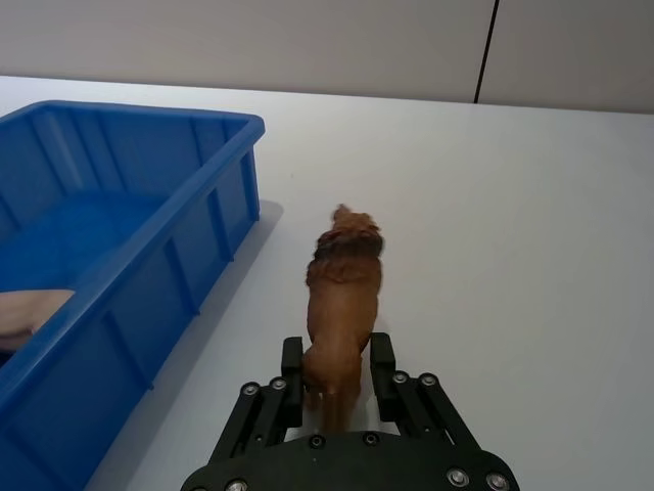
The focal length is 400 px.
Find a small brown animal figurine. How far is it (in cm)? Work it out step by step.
Location: (343, 273)
Endpoints: (307, 315), (373, 323)
Size in the image = √((373 - 307)² + (323 - 315)²) = 66 px
Physical size ≈ 2.7 cm
Distance = focal length · physical size / size in the image = 400 · 2.7 / 66 = 16.4 cm
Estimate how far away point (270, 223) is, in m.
0.294
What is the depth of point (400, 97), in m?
0.502
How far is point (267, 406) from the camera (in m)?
0.136
